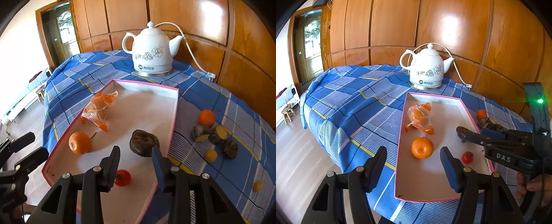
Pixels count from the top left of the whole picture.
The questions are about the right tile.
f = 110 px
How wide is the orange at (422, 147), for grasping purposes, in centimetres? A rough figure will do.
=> Something like 4cm.
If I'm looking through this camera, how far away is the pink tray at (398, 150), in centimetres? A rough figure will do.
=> Looks like 18cm.
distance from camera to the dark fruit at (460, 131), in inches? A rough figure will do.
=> The camera is 9in from the dark fruit at (460, 131).
